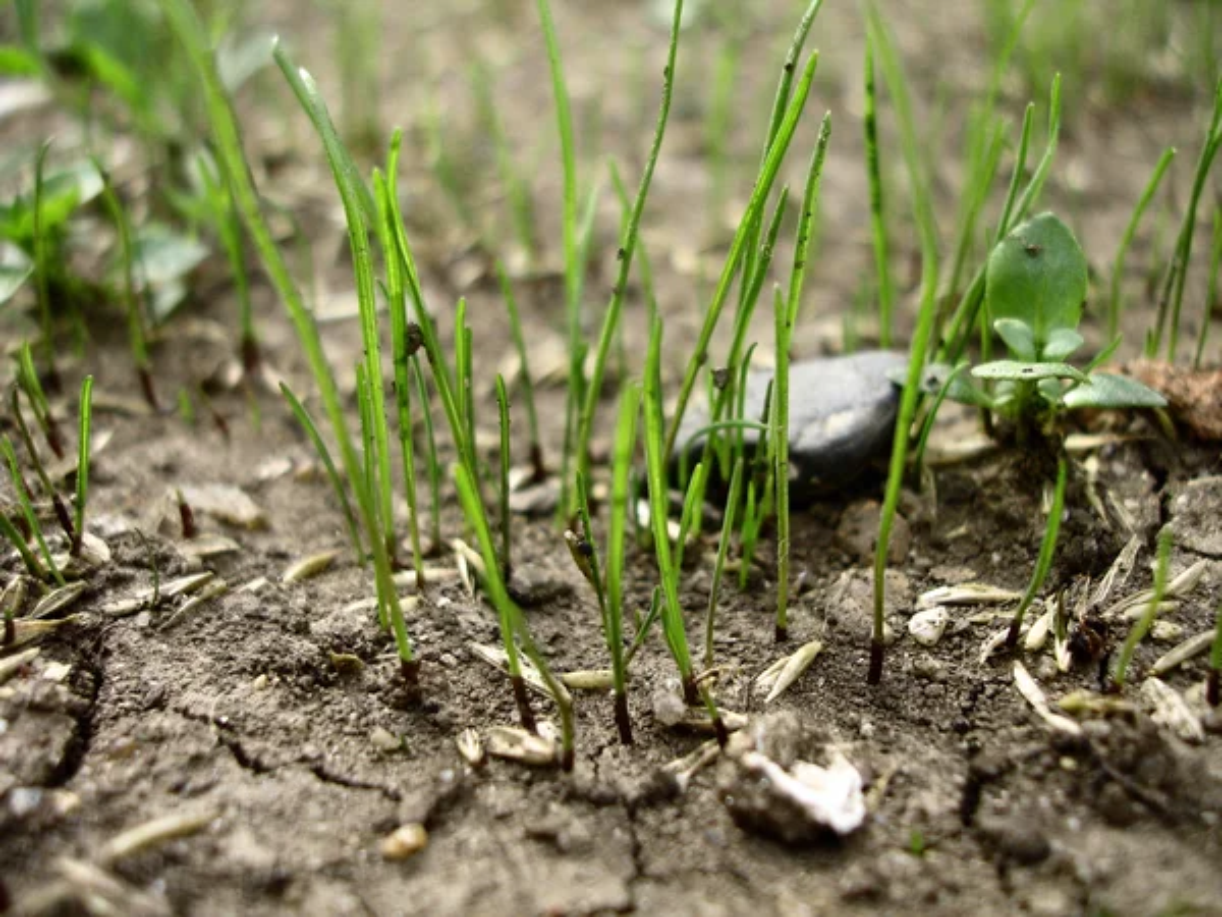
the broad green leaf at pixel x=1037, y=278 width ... 0.7 centimeters.
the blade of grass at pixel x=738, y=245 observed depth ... 11.5 centimeters.
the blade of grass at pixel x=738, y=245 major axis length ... 2.8 centimeters.
